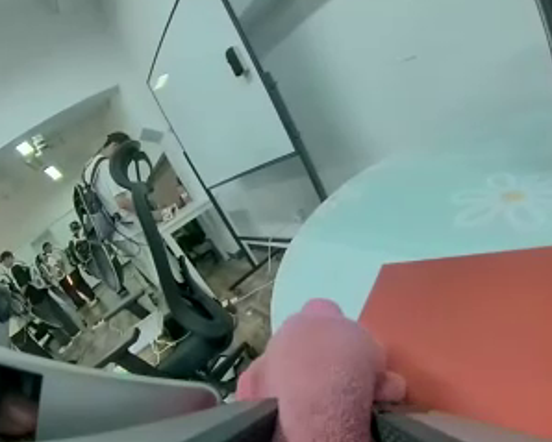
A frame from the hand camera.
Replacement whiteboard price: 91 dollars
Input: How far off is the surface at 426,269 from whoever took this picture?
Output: The camera is 17.9 cm from the surface at 426,269.
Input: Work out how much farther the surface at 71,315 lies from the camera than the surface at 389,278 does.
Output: It's 295.7 cm farther away.
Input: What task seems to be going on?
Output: Picking up or placing a soft toy
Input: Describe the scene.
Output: A tilted view shows a gripper at a soft pink object beside a pale blue round surface with a flower design and a flat red item on it. Behind it are a whiteboard on a stand and a black office chair. Several people are standing further back in the room.
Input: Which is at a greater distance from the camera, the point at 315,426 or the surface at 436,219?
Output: Farther: the surface at 436,219
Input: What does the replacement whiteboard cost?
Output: The replacement whiteboard costs 91 dollars.
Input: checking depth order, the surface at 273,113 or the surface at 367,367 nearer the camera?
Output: It looks like the surface at 367,367 is nearer.
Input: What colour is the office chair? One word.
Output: Black
